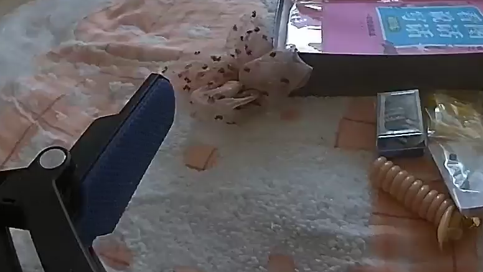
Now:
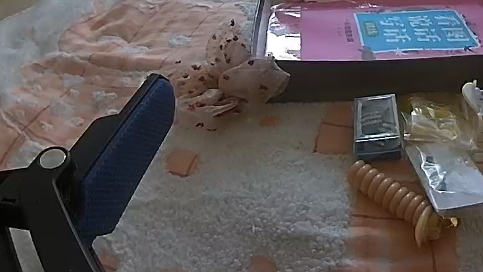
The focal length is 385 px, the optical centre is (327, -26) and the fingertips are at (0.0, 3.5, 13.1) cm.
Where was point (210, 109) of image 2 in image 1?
[230, 101]
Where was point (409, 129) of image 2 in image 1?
[433, 126]
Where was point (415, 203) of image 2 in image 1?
[438, 202]
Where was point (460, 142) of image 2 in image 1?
out of view
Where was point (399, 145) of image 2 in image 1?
[422, 142]
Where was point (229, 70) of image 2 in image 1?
[250, 62]
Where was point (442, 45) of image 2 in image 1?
[465, 41]
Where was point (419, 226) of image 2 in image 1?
[442, 226]
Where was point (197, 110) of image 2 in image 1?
[217, 102]
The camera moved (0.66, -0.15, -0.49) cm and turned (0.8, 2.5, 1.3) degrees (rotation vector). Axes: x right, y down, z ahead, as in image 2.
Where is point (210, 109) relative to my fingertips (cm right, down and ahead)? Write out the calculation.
In image 1: (230, 101)
Lens distortion: too large to triangulate
Estimated depth: about 23.7 cm
Right of the camera: about -7.8 cm
Down from the camera: about 9.0 cm
Offset = (right, down, depth) - fingertips = (-7.8, 9.0, 23.7) - (0.0, 3.5, 13.1) = (-7.8, 5.5, 10.6) cm
Is that point where the fingertips would close? no
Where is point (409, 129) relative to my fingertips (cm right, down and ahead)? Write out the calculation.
In image 1: (433, 126)
Lens distortion: too large to triangulate
Estimated depth: about 22.8 cm
Right of the camera: about 5.2 cm
Down from the camera: about 9.9 cm
Offset = (right, down, depth) - fingertips = (5.2, 9.9, 22.8) - (0.0, 3.5, 13.1) = (5.2, 6.4, 9.7) cm
Is that point where the fingertips would close? no
